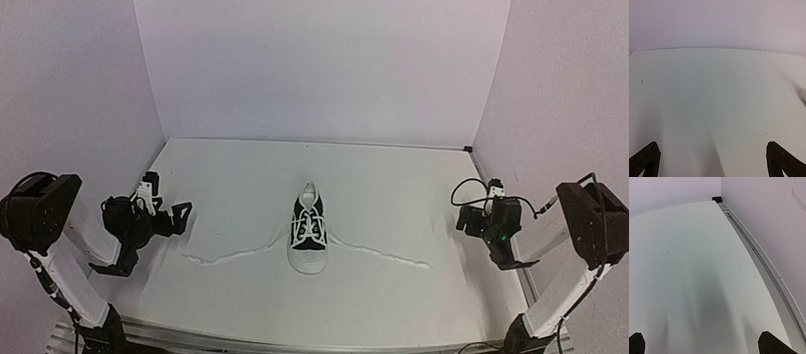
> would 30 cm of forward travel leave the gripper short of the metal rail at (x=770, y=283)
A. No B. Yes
A. No
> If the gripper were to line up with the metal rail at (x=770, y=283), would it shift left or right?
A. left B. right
B. right
